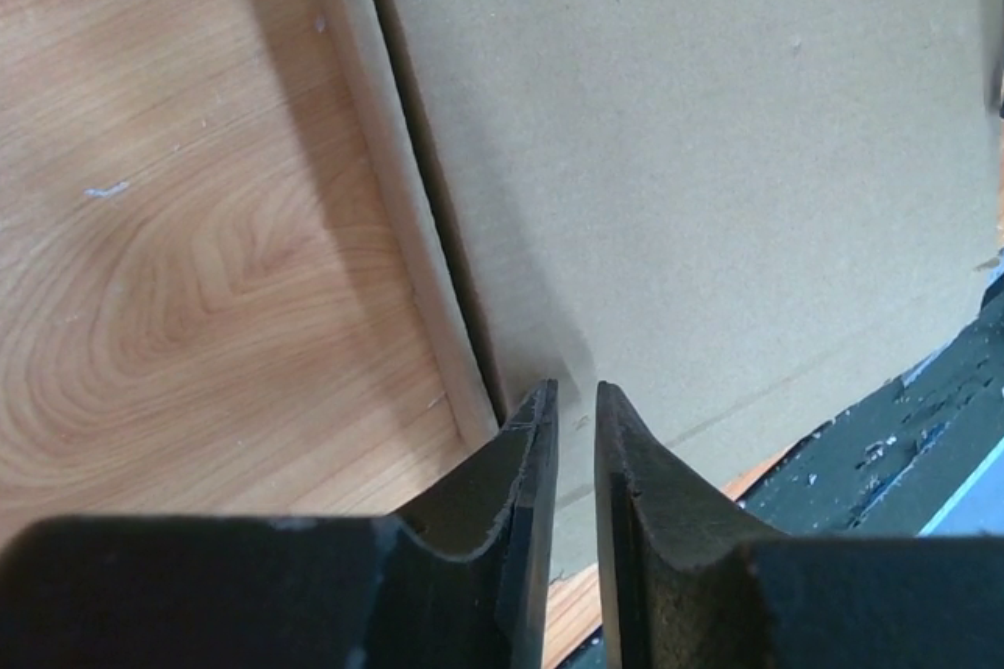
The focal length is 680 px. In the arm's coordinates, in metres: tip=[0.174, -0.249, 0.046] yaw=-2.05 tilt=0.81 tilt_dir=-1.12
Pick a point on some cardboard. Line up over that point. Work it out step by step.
Cardboard: pixel (694, 108)
Going straight down, the gripper lands at: (552, 382)
Error right in the picture ≈ 0.038 m
Error up in the picture ≈ 0.061 m
Picture right, in the arm's axes = (cos(yaw), sin(yaw)) = (cos(-2.05), sin(-2.05)) = (-0.461, -0.887)
Picture up, in the arm's axes = (-sin(yaw), cos(yaw)) = (0.887, -0.461)
Move = error right × picture right + error up × picture up = 0.038 × (-0.461, -0.887) + 0.061 × (0.887, -0.461) = (0.037, -0.062) m
New position = tip + move = (0.174, -0.249) + (0.037, -0.062) = (0.211, -0.311) m
Distance to move = √(0.037² + (-0.062)²) = 0.072 m
Lined up before the move (within 0.02 m)? 0.072 ≥ 0.02, so no
